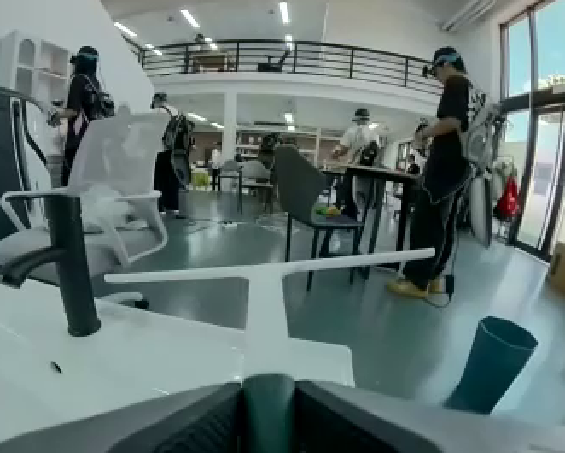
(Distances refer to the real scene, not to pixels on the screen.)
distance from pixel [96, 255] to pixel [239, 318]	69 centimetres
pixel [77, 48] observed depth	204 centimetres
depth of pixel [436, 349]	105 centimetres
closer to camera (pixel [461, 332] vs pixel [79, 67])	pixel [461, 332]
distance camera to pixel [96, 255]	61 centimetres
